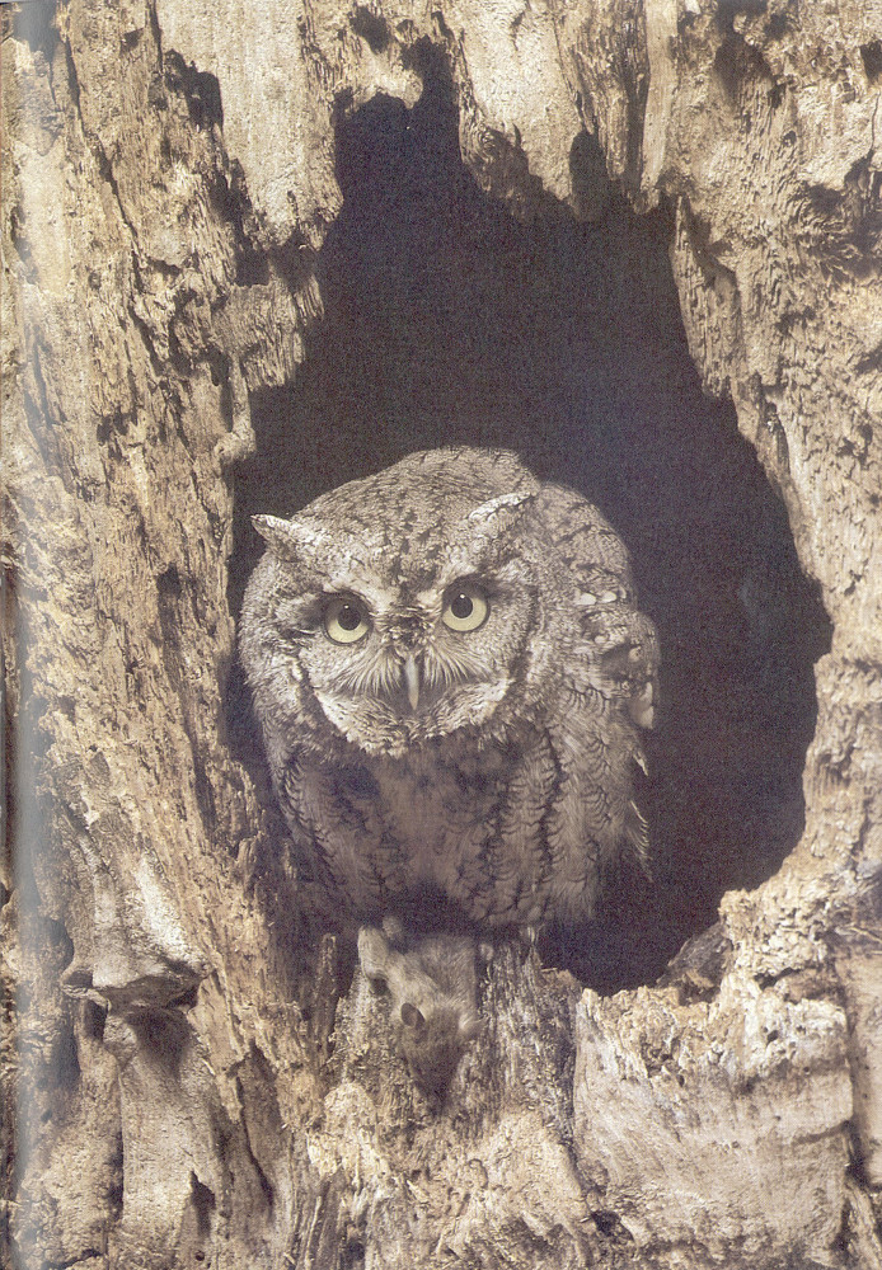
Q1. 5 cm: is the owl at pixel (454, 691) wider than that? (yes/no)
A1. Yes.

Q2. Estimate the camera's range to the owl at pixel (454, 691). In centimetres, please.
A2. About 28.1 cm.

